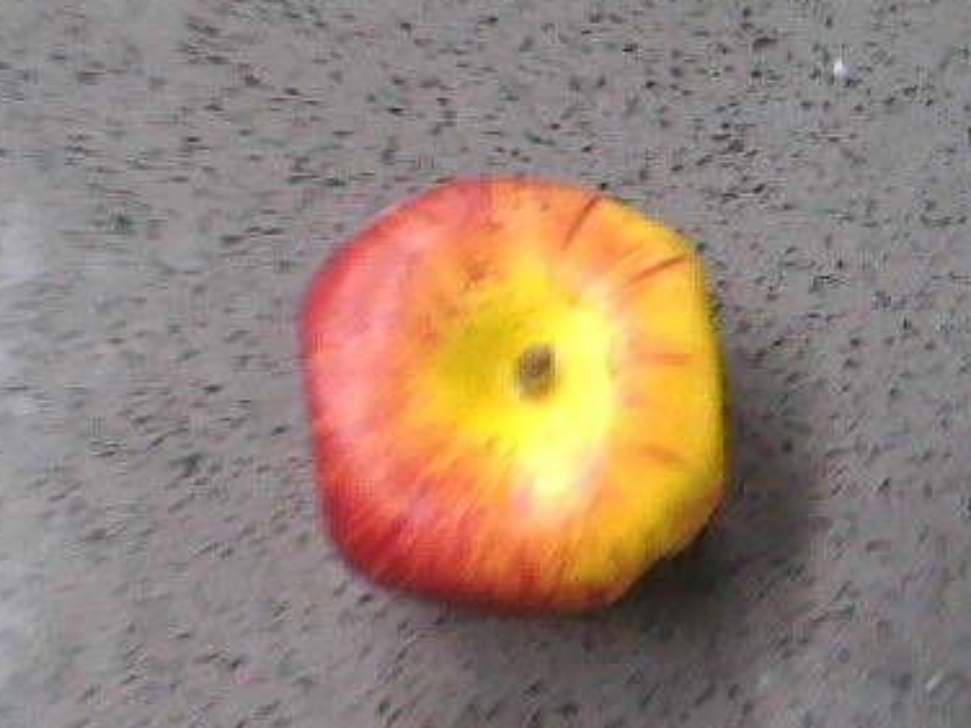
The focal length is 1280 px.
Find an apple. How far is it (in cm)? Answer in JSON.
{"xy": [515, 416], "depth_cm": 18.5}
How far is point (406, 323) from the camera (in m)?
0.185
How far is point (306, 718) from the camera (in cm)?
23.6
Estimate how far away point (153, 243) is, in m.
0.249
